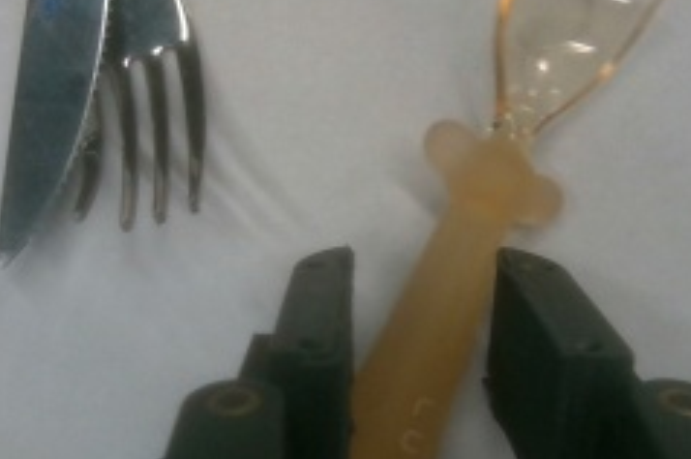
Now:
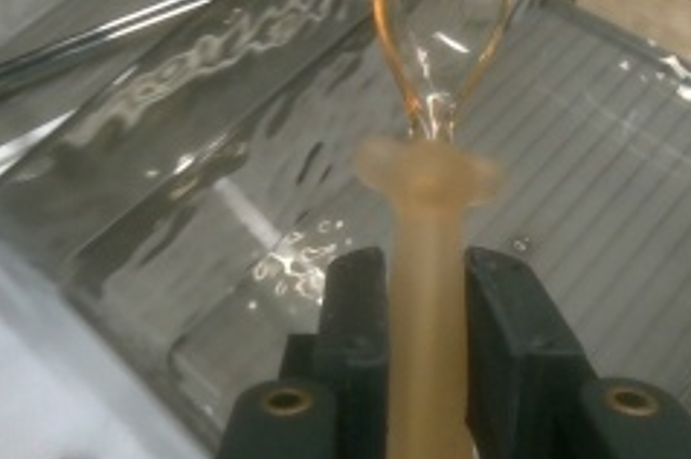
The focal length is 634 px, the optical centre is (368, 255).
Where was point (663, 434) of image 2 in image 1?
on the gripper
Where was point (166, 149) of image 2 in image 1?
out of view
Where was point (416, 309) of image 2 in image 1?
moved
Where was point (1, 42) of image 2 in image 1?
out of view
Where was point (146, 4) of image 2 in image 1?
out of view
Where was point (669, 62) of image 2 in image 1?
out of view
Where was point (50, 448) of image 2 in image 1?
out of view
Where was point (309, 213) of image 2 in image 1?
out of view
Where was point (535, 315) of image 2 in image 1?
on the gripper
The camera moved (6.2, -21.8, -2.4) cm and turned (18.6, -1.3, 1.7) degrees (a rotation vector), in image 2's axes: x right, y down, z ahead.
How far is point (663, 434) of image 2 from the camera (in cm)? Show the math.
Same point in image 1: it moves with the camera, so can't triangulate
Depth ≈ 6.3 cm
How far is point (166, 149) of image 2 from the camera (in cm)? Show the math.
Same point in image 1: out of view, so can't triangulate
Depth ≈ 23.8 cm
